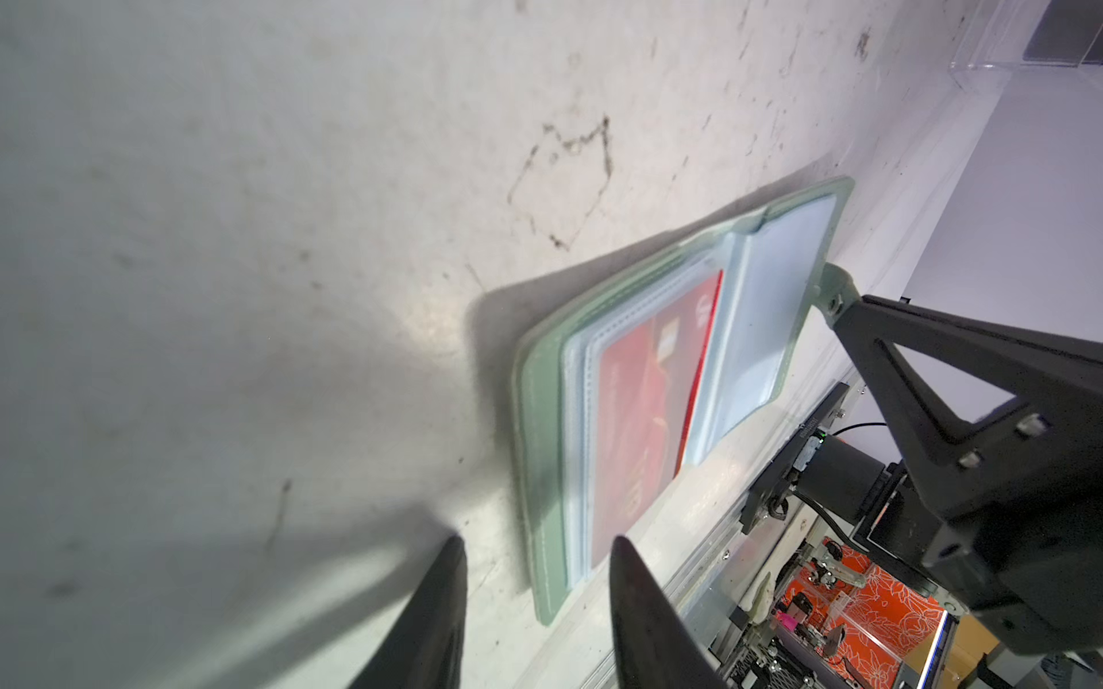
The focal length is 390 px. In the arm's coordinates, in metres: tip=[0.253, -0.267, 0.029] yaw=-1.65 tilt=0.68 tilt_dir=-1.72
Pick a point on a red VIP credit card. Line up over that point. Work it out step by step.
Red VIP credit card: at (649, 369)
Going straight down, the gripper lands at: (521, 531)
Gap right in the image ≈ 0.044 m
Gap up in the image ≈ 0.031 m
Image right, in the arm's axes = (cos(yaw), sin(yaw)) = (cos(-1.65), sin(-1.65)) = (-0.079, -0.997)
Image up, in the arm's axes = (-sin(yaw), cos(yaw)) = (0.997, -0.079)
Move = gap right × image right + gap up × image up = 0.044 × (-0.079, -0.997) + 0.031 × (0.997, -0.079) = (0.027, -0.046) m
Goal = tip + move = (0.253, -0.267) + (0.027, -0.046) = (0.280, -0.313) m
Length of the move = √(0.027² + (-0.046)²) = 0.053 m
Already lined up (within 0.02 m)? 0.053 ≥ 0.02, so no
